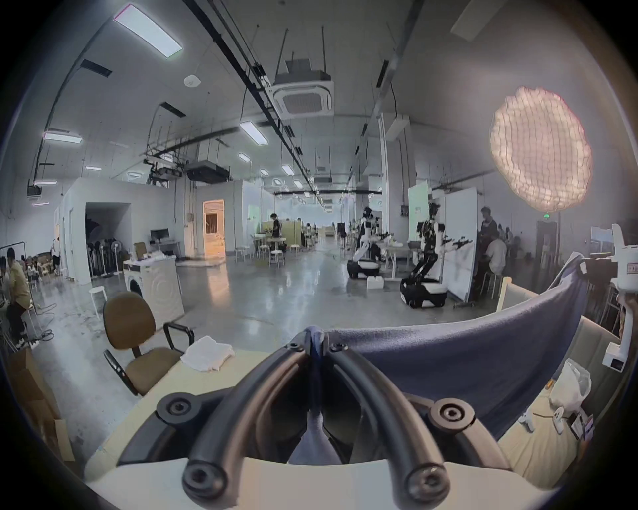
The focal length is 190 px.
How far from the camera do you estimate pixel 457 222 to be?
2551mm

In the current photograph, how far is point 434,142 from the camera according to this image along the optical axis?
539.9 centimetres

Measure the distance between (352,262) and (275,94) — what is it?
354.3 centimetres

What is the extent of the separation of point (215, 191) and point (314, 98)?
5620 mm

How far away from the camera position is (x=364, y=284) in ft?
11.951

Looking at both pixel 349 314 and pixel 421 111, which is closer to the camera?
pixel 349 314

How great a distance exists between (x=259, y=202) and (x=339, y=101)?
471.8cm

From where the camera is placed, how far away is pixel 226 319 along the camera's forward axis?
2.282 m

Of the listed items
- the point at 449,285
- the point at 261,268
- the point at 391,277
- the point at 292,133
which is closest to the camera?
the point at 449,285

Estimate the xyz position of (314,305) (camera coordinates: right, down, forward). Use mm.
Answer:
(-80, 754, 2800)

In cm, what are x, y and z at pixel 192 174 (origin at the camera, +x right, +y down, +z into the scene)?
(-440.0, -284.3, 520.0)

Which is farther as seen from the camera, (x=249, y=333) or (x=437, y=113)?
(x=437, y=113)

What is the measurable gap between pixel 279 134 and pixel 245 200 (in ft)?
10.110

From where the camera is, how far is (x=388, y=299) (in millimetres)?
2864

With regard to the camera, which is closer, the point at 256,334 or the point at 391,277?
the point at 256,334

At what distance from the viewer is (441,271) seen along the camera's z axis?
10.367ft

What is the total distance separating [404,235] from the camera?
548.1cm

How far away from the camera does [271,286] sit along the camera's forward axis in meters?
3.641

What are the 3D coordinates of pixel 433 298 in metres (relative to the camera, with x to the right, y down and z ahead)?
(1.643, 0.618, 2.347)

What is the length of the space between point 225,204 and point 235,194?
22.44 inches

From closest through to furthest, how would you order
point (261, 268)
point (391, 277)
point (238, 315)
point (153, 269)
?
point (153, 269)
point (238, 315)
point (391, 277)
point (261, 268)

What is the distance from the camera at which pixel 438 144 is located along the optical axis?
540.3 centimetres

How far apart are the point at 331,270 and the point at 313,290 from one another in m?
1.430
